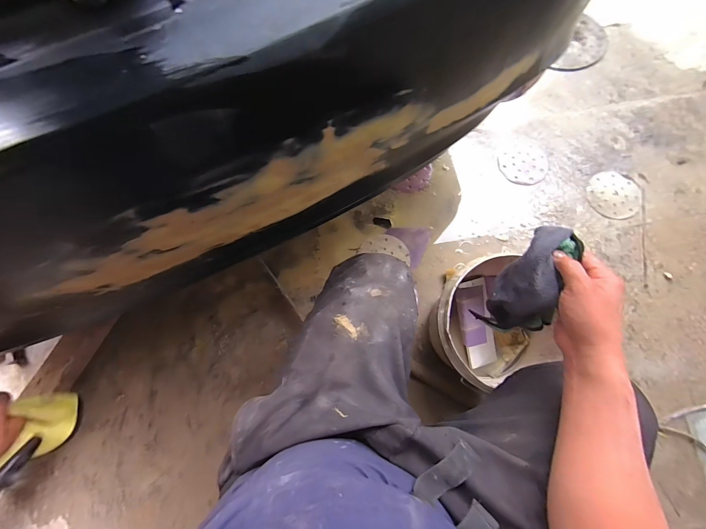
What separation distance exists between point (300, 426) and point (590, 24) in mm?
1541

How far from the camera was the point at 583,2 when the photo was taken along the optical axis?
1.495 ft

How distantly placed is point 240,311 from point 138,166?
2.044ft

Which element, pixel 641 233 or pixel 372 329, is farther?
pixel 641 233

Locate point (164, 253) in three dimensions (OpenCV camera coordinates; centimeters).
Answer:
(-24.0, -1.4, 39.5)

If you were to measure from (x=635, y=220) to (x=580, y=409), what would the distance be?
83.5cm

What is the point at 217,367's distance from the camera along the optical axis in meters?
0.820

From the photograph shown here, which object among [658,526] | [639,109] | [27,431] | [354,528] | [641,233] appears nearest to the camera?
[354,528]

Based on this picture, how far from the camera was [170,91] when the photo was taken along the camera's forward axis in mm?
228

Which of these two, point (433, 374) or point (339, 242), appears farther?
point (339, 242)

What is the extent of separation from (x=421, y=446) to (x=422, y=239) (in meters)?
0.588

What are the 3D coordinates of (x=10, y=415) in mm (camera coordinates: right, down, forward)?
(-504, 222, 457)

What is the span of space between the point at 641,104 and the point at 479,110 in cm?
98.1

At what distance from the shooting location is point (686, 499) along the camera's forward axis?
694 mm

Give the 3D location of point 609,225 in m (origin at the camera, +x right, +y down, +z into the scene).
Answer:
(0.741, -0.113, 0.900)

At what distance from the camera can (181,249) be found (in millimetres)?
407

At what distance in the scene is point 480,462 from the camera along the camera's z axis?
0.395m

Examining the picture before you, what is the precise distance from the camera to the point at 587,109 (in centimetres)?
99.7

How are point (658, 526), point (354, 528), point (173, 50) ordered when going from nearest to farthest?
point (173, 50)
point (354, 528)
point (658, 526)

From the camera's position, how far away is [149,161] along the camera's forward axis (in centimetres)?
27.0

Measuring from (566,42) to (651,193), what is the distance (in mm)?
678

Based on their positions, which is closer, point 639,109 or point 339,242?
point 339,242

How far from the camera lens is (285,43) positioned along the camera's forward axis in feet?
0.801
